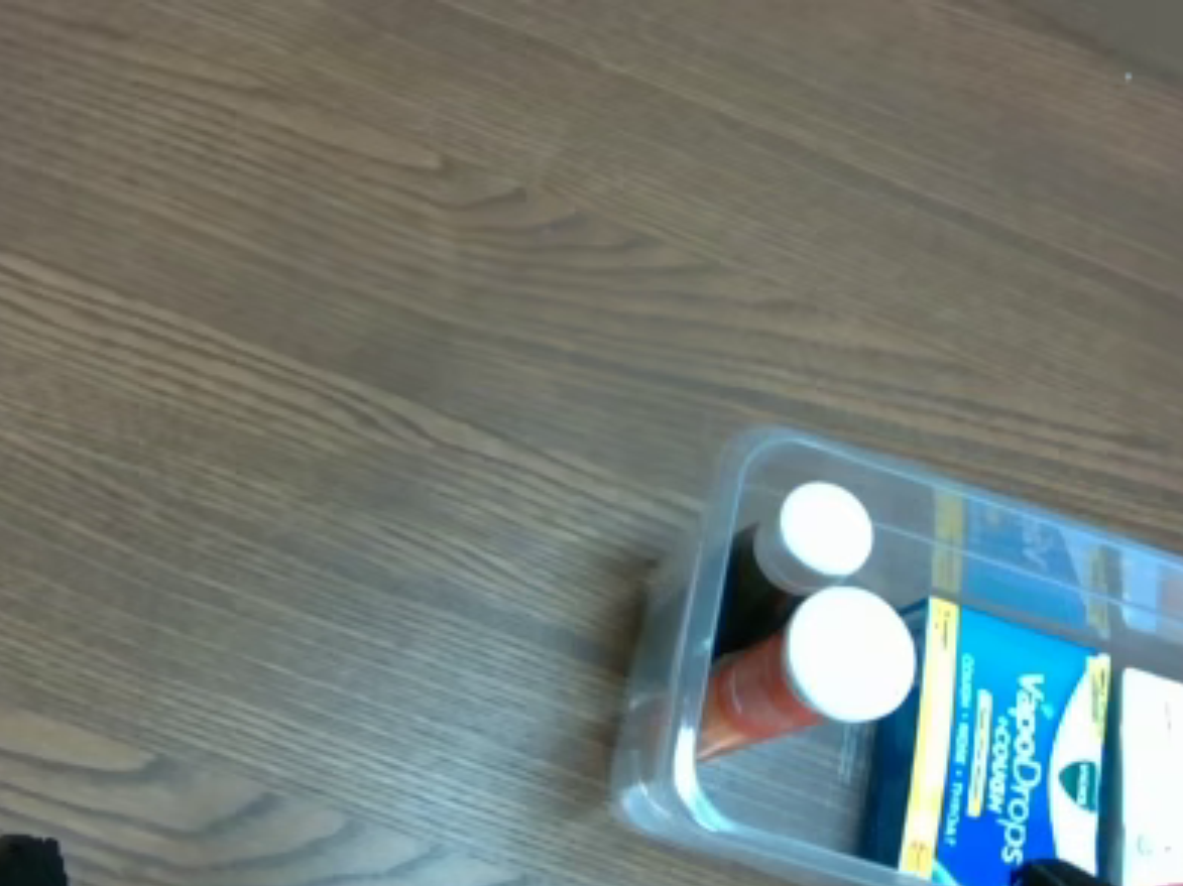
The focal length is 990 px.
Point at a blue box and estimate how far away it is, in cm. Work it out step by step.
Location: (987, 769)
Opposite edges: (882, 728), (1100, 779)
Apparent size = sqrt((1100 - 882)^2 + (779 - 728)^2) = 224 px
Real size ≈ 8.3 cm
Distance from the camera = focal length * real size / apparent size = 990 * 8.3 / 224 = 36.7 cm
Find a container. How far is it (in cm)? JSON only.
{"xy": [1066, 573], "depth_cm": 34.3}
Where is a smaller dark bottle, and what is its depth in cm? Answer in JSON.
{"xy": [800, 548], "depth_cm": 28.1}
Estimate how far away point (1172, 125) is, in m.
0.558
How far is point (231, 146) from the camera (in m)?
0.418
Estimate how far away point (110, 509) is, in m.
0.356
